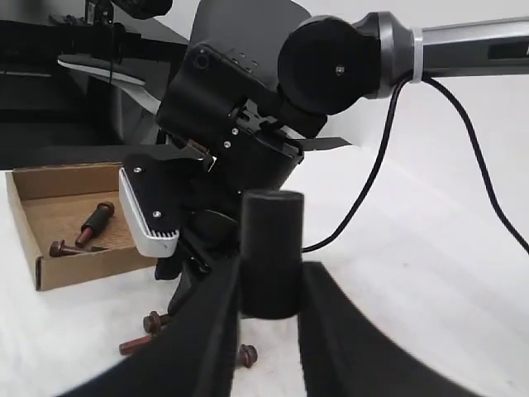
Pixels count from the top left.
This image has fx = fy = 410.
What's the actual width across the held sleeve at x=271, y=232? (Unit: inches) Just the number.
0.7
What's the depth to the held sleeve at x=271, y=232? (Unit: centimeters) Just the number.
11.2
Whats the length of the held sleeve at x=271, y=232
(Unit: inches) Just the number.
1.4
